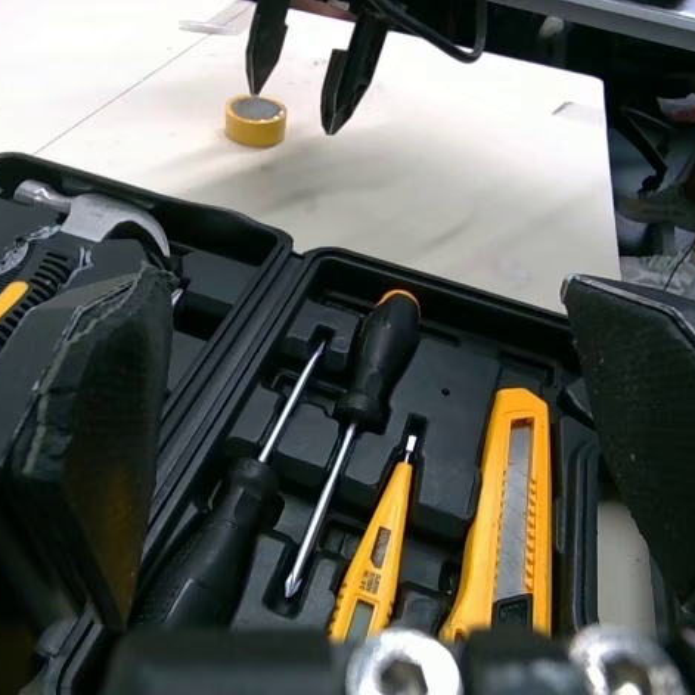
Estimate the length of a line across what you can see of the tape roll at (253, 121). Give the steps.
Physical span ≈ 4.5 cm
Edges: (226, 121), (285, 121)
Span in the image = 285 - 226 = 59 px
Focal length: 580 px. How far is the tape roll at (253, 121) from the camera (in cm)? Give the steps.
Depth = focal length · physical span / span in the image = 580 · 4.5 / 59 = 44.2 cm
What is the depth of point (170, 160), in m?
0.42
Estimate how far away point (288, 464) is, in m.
0.22
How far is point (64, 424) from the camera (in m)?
0.06
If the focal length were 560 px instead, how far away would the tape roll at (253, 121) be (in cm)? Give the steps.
Depth = focal length · physical span / span in the image = 560 · 4.5 / 59 = 42.7 cm
